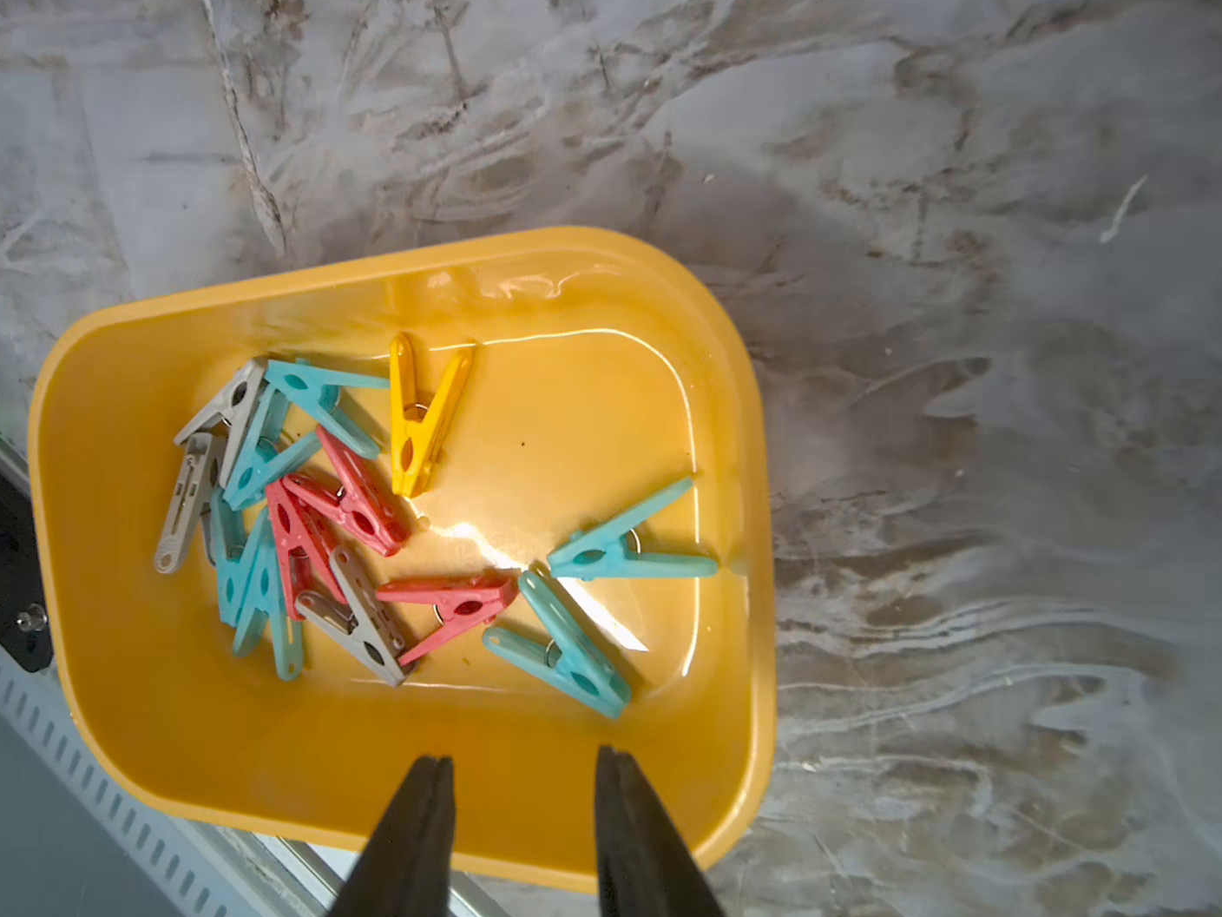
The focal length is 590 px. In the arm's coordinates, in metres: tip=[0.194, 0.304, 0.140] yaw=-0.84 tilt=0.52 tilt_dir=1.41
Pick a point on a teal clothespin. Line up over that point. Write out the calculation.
Teal clothespin: at (599, 554)
Where the gripper would land: (645, 580)
Offset right in the image ≈ -0.014 m
Offset up in the image ≈ 0.010 m
Image right, in the arm's axes = (cos(yaw), sin(yaw)) = (cos(-0.84), sin(-0.84)) = (0.667, -0.745)
Image up, in the arm's axes = (-sin(yaw), cos(yaw)) = (0.745, 0.667)
Move = offset right × image right + offset up × image up = -0.014 × (0.667, -0.745) + 0.010 × (0.745, 0.667) = (-0.002, 0.017) m
Goal = tip + move = (0.194, 0.304) + (-0.002, 0.017) = (0.192, 0.321) m
Distance to move = √((-0.002)² + 0.017²) = 0.017 m
Lined up before moving (within 0.02 m)? 0.017 < 0.02, so yes
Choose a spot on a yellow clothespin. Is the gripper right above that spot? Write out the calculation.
Yellow clothespin: at (419, 424)
Where the gripper would land: (645, 580)
Offset right in the image ≈ -0.081 m
Offset up in the image ≈ 0.051 m
Image right, in the arm's axes = (cos(yaw), sin(yaw)) = (cos(-0.84), sin(-0.84)) = (0.667, -0.745)
Image up, in the arm's axes = (-sin(yaw), cos(yaw)) = (0.745, 0.667)
Move = offset right × image right + offset up × image up = -0.081 × (0.667, -0.745) + 0.051 × (0.745, 0.667) = (-0.016, 0.094) m
Goal = tip + move = (0.194, 0.304) + (-0.016, 0.094) = (0.178, 0.398) m
Distance to move = √((-0.016)² + 0.094²) = 0.095 m
Lined up (within 0.02 m)? 0.095 ≥ 0.02, so no
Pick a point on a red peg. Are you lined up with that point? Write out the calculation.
Red peg: at (471, 601)
Where the gripper would land: (645, 580)
Offset right in the image ≈ -0.064 m
Offset up in the image ≈ -0.012 m
Image right, in the arm's axes = (cos(yaw), sin(yaw)) = (cos(-0.84), sin(-0.84)) = (0.667, -0.745)
Image up, in the arm's axes = (-sin(yaw), cos(yaw)) = (0.745, 0.667)
Move = offset right × image right + offset up × image up = -0.064 × (0.667, -0.745) + (-0.012) × (0.745, 0.667) = (-0.052, 0.040) m
Goal = tip + move = (0.194, 0.304) + (-0.052, 0.040) = (0.142, 0.344) m
Distance to move = √((-0.052)² + 0.040²) = 0.066 m
Lined up (within 0.02 m)? 0.066 ≥ 0.02, so no
